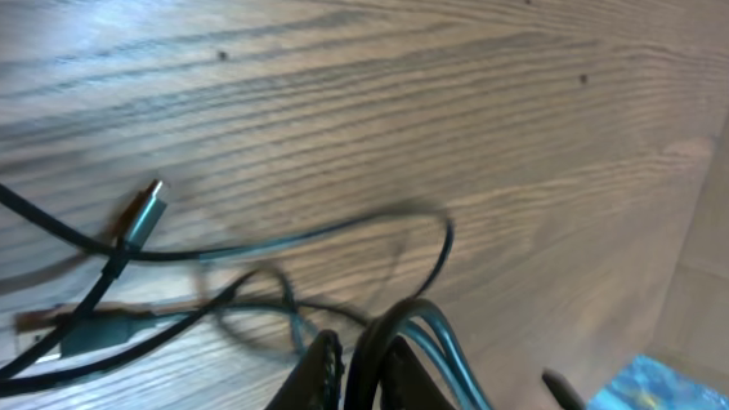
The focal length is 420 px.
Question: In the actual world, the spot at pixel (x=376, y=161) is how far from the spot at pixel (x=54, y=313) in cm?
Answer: 17.1 cm

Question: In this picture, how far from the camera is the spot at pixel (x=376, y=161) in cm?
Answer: 25.0 cm

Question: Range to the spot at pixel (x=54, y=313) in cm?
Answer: 16.9 cm

